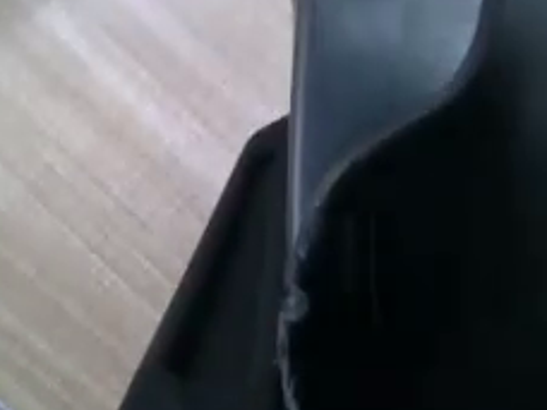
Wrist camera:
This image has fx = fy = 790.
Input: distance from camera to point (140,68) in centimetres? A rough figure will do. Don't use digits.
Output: thirty-three centimetres
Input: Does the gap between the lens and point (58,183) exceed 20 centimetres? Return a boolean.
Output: true
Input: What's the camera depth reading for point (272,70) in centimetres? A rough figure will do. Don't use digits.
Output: thirty-three centimetres
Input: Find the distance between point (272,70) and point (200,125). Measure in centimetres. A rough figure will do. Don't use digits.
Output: four centimetres
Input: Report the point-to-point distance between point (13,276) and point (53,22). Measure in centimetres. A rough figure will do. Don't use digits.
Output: eleven centimetres
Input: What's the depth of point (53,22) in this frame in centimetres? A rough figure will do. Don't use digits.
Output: thirty-four centimetres
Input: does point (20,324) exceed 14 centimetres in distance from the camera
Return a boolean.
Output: true
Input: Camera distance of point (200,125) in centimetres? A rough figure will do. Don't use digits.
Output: thirty-three centimetres
